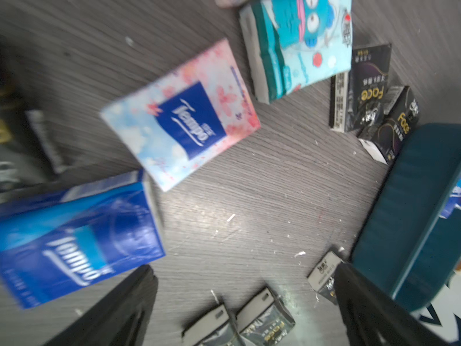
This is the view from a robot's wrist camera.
### Which horizontal direction in the camera image points from the blue packet at pixel 60,240 toward the black packet at pixel 358,87: right or left?
Right.

### If a robot mixed up left and right and fetched what it thought was the left one of the black packet at pixel 358,87 and the blue packet at pixel 60,240 in this image, which would it bring, the blue packet at pixel 60,240 or the black packet at pixel 358,87?
The black packet.

### Compared with the black packet at pixel 358,87, does the blue packet at pixel 60,240 need the focus ring turned more toward infinity?
No.

### If the camera focused exactly on the blue packet at pixel 60,240, would the black packet at pixel 358,87 be blurred because it lies in front of the focus or behind the focus?
Behind the focus.

